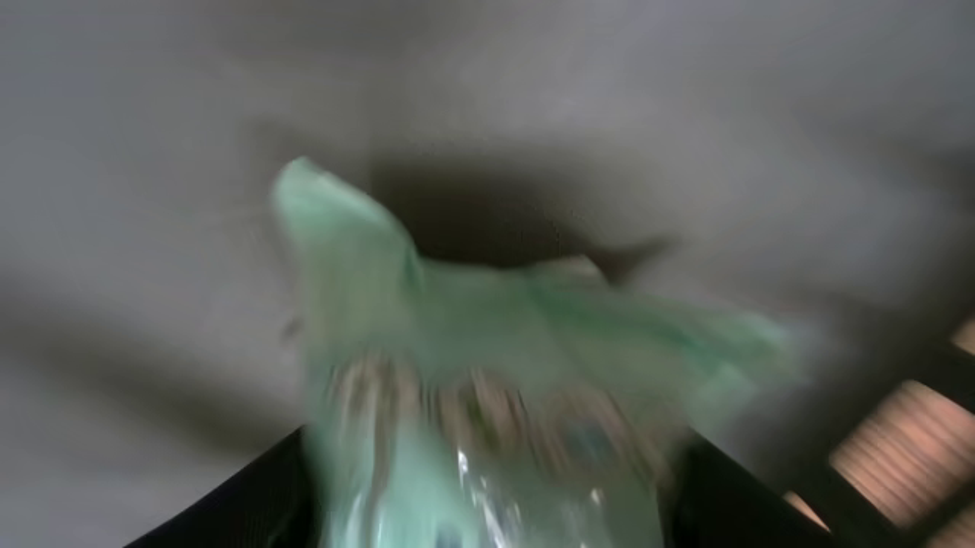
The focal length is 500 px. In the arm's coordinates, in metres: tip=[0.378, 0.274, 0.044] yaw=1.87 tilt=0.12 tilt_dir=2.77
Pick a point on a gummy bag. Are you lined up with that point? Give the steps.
Gummy bag: at (512, 385)
Going straight down, the gripper lands at: (485, 450)
Error right in the picture ≈ 0.004 m
Error up in the picture ≈ 0.014 m
Picture right, in the arm's axes = (cos(yaw), sin(yaw)) = (cos(1.87), sin(1.87)) = (-0.295, 0.956)
Picture up, in the arm's axes = (-sin(yaw), cos(yaw)) = (-0.956, -0.295)
Move = error right × picture right + error up × picture up = 0.004 × (-0.295, 0.956) + 0.014 × (-0.956, -0.295) = (-0.015, 0.000) m
New position = tip + move = (0.378, 0.274) + (-0.015, 0.000) = (0.363, 0.274) m
Distance to move = √((-0.015)² + 0.000²) = 0.015 m
Lined up (within 0.02 m)? 0.015 < 0.02, so yes
